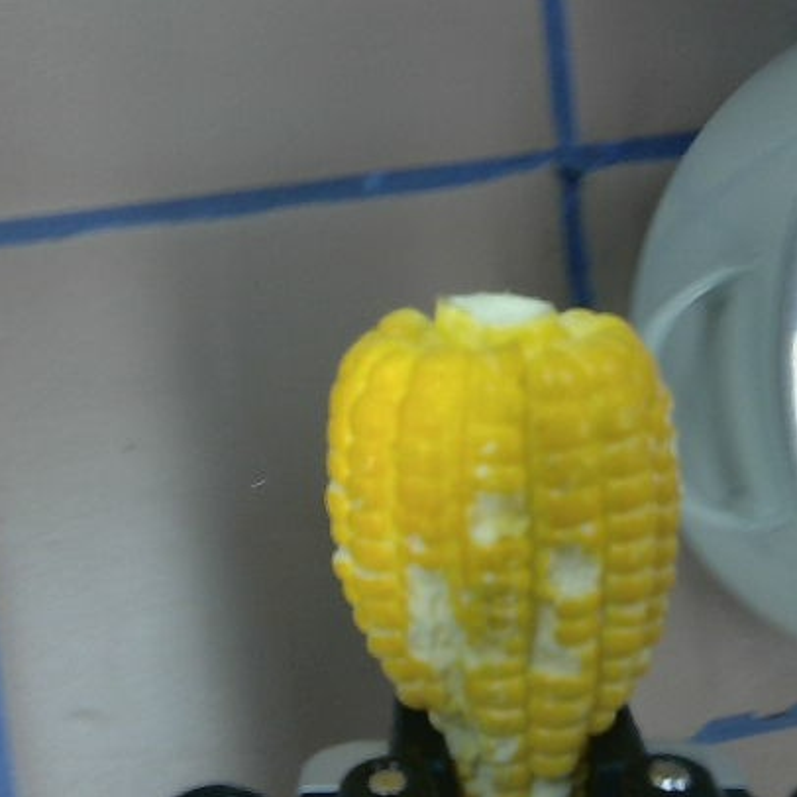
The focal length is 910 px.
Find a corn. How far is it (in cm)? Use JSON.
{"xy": [505, 462], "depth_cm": 11.0}
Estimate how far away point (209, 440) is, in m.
0.355
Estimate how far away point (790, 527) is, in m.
0.231
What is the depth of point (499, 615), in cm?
11.4
